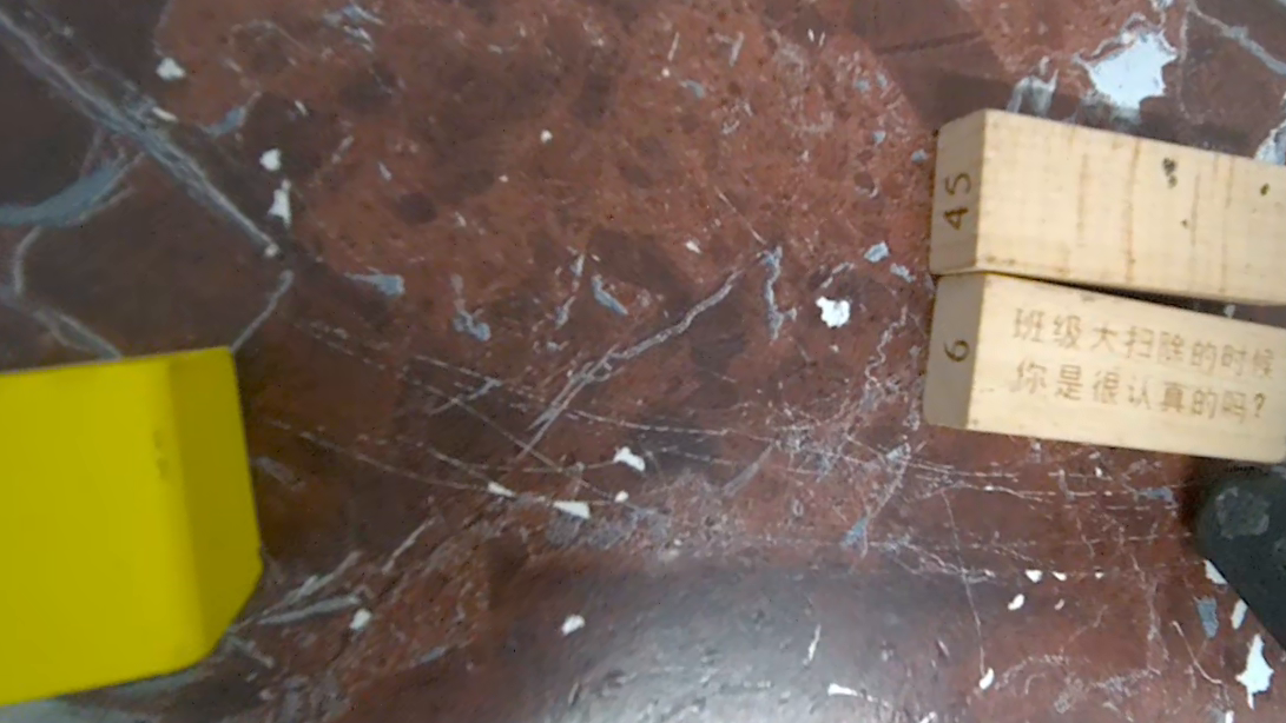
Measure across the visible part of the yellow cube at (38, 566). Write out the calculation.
True span ≈ 3.0 cm
Edges: (10, 374), (58, 693)
Apparent span = √((58 - 10)² + (693 - 374)²) = 323 px
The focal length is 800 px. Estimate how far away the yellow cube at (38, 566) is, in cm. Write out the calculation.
Distance from the camera = focal length · true span / apparent span = 800 · 3.0 / 323 = 7.4 cm
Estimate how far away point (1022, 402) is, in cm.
13.5
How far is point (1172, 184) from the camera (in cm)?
14.4
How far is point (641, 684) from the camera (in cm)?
13.0
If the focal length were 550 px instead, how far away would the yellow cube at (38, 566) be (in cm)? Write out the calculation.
Distance from the camera = focal length · true span / apparent span = 550 · 3.0 / 323 = 5.1 cm
